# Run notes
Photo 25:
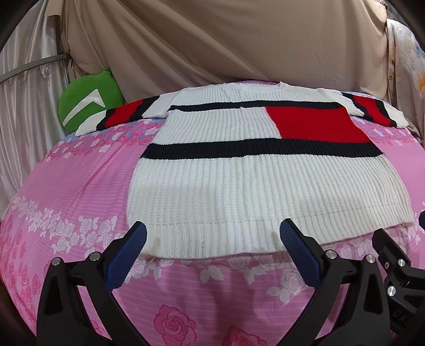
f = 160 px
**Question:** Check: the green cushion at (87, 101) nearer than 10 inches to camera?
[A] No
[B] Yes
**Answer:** A

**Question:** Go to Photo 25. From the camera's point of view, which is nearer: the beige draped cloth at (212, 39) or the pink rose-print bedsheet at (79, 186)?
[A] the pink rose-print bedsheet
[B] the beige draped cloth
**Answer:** A

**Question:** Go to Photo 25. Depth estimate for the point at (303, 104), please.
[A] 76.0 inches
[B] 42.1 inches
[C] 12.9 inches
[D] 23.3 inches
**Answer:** C

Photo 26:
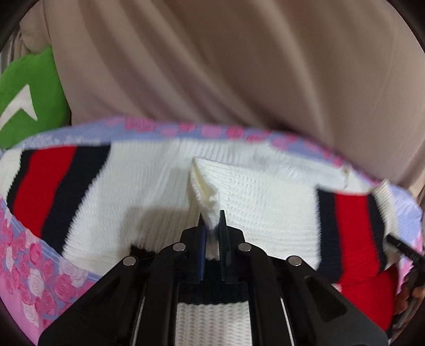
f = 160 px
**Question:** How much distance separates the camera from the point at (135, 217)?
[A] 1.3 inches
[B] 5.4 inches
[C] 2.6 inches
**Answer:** B

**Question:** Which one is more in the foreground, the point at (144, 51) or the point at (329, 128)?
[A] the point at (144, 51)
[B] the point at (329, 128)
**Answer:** A

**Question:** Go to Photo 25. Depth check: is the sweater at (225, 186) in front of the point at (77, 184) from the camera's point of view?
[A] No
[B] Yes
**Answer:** B

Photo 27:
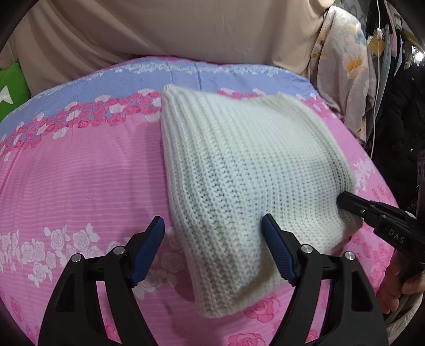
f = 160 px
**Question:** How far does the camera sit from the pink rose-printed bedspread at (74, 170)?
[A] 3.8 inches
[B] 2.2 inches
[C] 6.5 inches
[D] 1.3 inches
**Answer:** C

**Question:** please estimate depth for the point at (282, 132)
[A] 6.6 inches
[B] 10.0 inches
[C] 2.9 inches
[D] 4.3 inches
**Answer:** A

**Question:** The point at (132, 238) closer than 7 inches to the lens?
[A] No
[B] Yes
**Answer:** B

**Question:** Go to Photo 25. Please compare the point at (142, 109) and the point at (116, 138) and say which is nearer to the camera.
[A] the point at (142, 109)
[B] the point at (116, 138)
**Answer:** B

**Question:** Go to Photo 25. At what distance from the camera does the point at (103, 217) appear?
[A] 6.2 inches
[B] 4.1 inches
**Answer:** A

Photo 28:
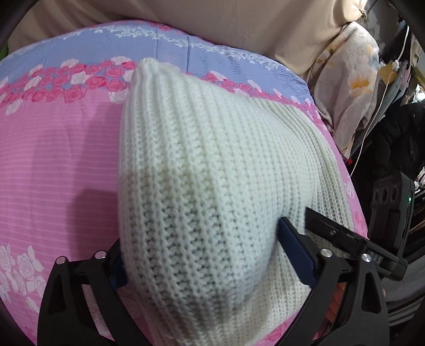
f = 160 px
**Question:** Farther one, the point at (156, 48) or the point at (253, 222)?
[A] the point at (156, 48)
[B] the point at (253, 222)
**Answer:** A

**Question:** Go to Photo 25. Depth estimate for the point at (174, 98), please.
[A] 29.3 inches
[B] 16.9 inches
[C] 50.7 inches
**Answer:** B

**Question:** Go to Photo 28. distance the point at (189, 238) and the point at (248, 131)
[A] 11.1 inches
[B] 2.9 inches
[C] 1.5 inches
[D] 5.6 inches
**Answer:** B

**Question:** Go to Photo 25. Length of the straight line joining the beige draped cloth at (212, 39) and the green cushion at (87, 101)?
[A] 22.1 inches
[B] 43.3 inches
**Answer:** A

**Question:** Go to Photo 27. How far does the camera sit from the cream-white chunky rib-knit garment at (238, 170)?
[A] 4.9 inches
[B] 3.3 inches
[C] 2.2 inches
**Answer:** A

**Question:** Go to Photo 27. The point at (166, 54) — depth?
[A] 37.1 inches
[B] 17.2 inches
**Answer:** B

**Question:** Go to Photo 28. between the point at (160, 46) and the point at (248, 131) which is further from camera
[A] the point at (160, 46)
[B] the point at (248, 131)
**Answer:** A

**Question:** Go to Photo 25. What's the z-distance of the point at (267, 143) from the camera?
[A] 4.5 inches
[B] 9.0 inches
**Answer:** B

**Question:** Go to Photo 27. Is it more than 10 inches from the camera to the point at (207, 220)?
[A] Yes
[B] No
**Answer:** B

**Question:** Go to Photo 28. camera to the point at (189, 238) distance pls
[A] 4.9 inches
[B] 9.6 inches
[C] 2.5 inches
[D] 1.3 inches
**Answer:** C

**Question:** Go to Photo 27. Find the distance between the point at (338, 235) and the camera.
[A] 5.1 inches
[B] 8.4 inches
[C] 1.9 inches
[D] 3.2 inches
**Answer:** A

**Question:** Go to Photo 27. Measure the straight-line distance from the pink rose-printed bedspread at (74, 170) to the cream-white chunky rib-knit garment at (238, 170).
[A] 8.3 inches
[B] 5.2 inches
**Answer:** A

